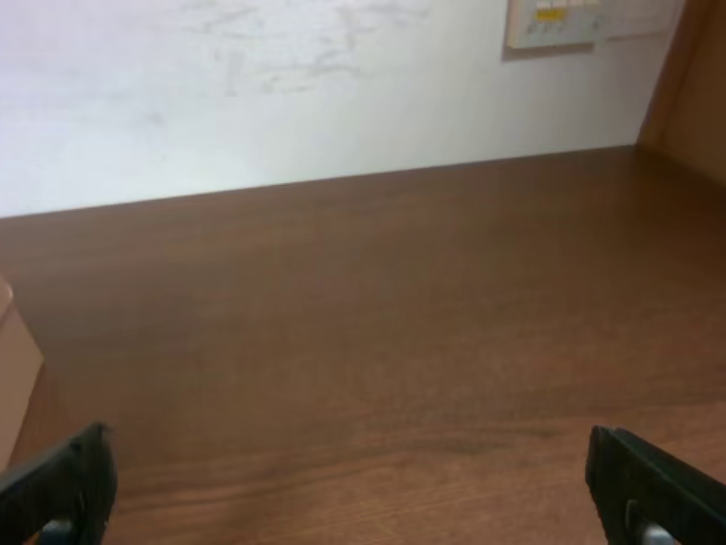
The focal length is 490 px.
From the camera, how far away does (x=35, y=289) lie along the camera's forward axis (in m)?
0.44

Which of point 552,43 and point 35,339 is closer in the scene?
point 35,339

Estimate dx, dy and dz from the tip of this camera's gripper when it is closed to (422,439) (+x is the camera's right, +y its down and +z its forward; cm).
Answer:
(3.8, 6.8, 20.7)

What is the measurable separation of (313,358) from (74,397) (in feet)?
0.55

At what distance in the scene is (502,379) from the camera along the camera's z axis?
0.34m

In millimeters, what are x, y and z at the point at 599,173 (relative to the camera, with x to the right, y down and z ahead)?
(299, -125, 622)

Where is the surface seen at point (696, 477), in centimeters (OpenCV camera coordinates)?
(4.8, 3.0, 7.1)

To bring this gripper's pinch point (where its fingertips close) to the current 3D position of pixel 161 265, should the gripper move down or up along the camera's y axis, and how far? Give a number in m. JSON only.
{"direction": "up", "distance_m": 0.041}

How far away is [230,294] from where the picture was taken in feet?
1.41

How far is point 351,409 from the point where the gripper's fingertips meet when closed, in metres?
0.23

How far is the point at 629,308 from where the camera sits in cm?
40.2

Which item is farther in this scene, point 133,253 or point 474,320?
point 133,253

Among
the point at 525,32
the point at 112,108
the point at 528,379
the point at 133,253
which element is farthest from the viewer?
the point at 525,32

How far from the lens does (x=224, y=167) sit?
0.60 metres

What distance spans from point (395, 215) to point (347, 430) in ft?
0.94

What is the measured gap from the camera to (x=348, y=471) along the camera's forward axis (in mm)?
285

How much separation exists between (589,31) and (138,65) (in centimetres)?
52.5

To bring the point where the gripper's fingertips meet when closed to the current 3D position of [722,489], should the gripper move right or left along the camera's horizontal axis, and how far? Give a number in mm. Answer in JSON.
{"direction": "right", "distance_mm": 51}

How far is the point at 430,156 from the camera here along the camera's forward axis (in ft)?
2.13

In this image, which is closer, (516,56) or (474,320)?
(474,320)

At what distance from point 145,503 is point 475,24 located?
1.862 feet

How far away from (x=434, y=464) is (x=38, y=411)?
10.44 inches

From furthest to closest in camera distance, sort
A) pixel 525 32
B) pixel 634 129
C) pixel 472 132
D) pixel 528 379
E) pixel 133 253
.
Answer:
pixel 634 129 > pixel 472 132 > pixel 525 32 > pixel 133 253 > pixel 528 379

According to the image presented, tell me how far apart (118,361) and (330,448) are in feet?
0.59

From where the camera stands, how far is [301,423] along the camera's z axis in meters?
0.32

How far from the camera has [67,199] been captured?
574mm

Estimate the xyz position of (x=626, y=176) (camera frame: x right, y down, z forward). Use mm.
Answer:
(328, -120, 611)
